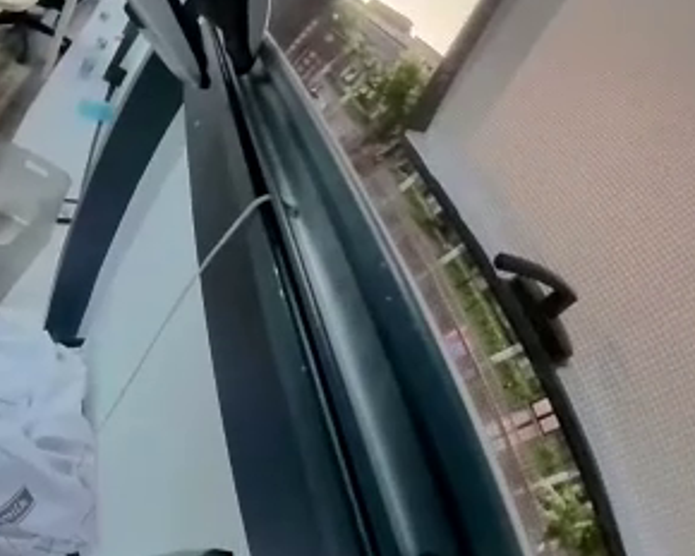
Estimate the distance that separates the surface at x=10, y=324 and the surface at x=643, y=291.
109.7 centimetres

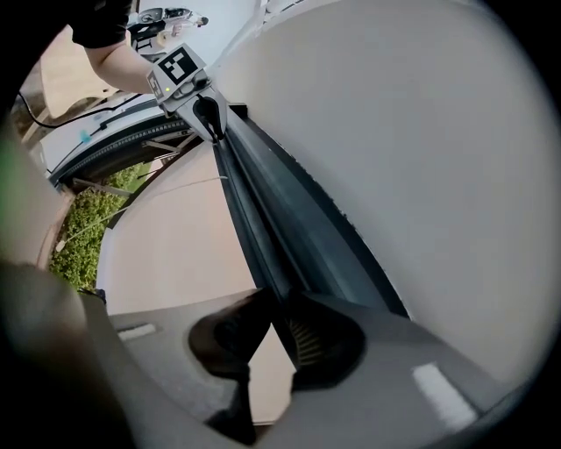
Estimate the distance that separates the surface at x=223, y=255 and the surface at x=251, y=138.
22.2 centimetres

